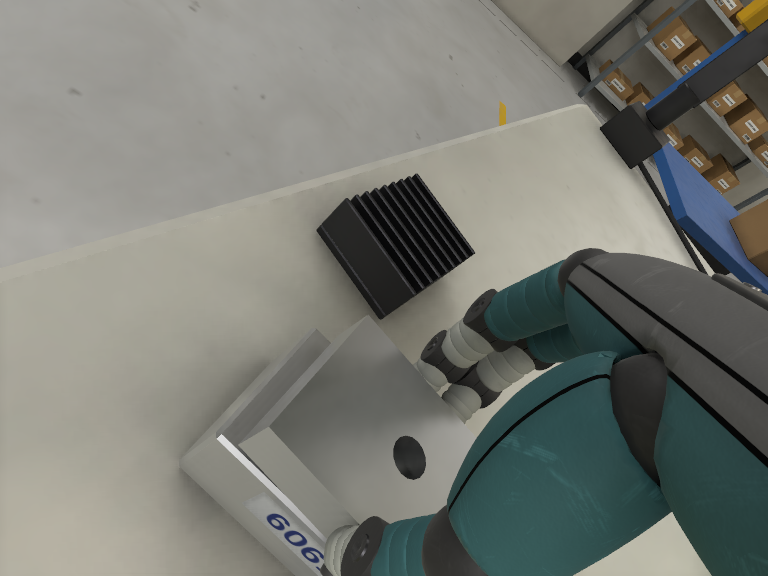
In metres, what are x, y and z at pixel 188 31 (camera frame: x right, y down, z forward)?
(-0.589, -0.773, 1.596)

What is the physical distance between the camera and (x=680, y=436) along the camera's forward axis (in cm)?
6.3

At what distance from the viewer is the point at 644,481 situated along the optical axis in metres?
0.069

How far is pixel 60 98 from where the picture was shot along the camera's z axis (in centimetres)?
121.0

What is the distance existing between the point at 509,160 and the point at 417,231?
19.9 centimetres

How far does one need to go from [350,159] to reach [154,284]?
5.468ft

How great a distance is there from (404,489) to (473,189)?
0.812 feet

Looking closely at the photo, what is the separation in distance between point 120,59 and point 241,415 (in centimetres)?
153.0

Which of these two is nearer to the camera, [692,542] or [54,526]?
[692,542]

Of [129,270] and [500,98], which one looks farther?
[500,98]

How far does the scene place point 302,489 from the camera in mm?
130

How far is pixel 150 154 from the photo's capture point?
1289 millimetres

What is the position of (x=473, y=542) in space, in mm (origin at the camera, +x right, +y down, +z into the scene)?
(14, 39, 81)

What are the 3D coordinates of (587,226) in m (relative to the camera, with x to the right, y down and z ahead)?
(0.170, -0.051, 0.442)

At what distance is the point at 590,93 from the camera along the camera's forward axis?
4219 mm

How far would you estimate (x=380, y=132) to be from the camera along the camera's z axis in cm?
198.8

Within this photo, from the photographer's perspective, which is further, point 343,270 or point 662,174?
point 662,174

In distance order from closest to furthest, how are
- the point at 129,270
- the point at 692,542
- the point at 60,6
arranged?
the point at 692,542 < the point at 129,270 < the point at 60,6

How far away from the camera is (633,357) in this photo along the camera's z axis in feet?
0.254

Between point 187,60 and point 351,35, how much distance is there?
2.977 feet

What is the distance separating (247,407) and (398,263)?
0.103 metres

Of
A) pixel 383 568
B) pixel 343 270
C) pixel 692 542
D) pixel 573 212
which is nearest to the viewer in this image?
pixel 692 542

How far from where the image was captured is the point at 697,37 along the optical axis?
3.830 meters
